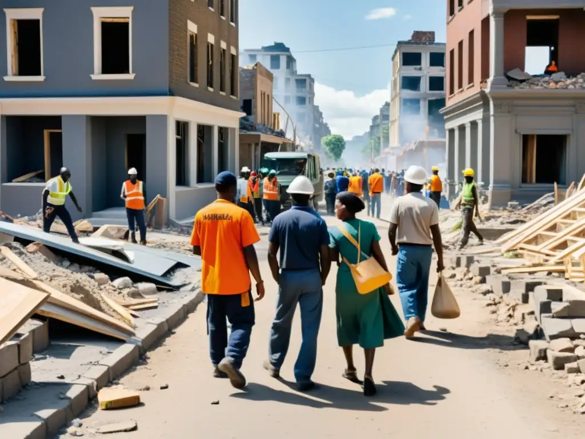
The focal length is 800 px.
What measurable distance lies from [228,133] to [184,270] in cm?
1976

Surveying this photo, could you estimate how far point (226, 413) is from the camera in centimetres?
628

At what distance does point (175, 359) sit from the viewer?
8.20 metres

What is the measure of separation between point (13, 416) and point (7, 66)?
20.6m

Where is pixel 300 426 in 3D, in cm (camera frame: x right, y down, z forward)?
(6, 154, 597)

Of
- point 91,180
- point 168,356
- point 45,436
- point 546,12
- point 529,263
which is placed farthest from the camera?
point 546,12

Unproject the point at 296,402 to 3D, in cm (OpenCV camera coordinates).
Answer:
(4, 151, 662)

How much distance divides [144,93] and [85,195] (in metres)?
3.48

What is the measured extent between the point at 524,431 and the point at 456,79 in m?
30.5

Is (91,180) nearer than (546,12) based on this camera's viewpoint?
Yes

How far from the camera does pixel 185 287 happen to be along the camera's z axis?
40.8ft

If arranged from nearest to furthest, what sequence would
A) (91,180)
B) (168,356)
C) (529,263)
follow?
(168,356), (529,263), (91,180)

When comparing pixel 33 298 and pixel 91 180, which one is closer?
pixel 33 298

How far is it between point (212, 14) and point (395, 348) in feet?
75.3

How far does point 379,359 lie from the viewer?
8.15 meters

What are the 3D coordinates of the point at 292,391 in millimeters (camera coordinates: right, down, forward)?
(2, 1497, 6984)

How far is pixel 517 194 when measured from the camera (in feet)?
91.1

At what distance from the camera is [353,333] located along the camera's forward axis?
717 cm

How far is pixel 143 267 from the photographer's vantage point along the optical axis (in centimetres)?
1273

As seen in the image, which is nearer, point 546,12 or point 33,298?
point 33,298

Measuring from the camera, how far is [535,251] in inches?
538

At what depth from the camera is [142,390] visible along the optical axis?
274 inches

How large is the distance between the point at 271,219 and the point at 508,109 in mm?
9129
